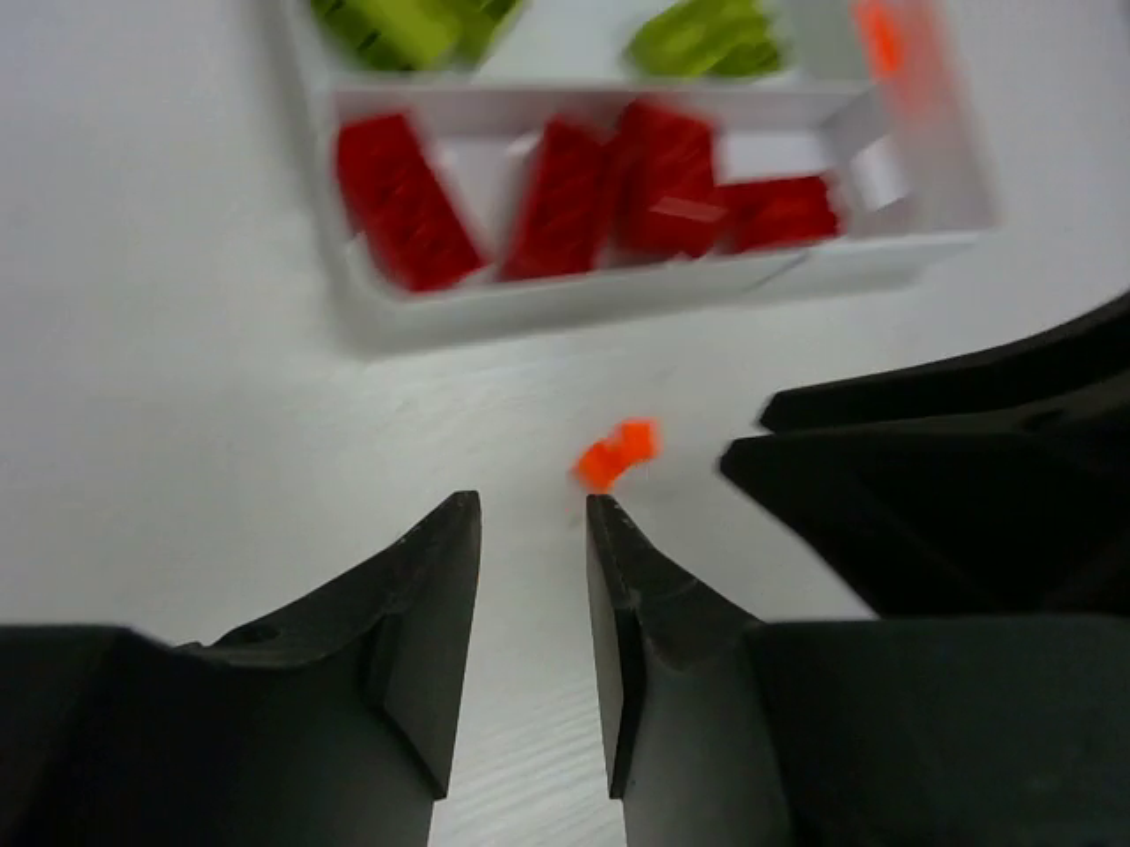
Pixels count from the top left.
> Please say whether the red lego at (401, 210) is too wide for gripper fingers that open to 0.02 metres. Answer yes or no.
Yes.
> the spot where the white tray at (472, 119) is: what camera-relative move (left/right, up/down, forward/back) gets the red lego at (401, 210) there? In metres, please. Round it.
0.02 metres right; 0.05 metres up; 0.03 metres forward.
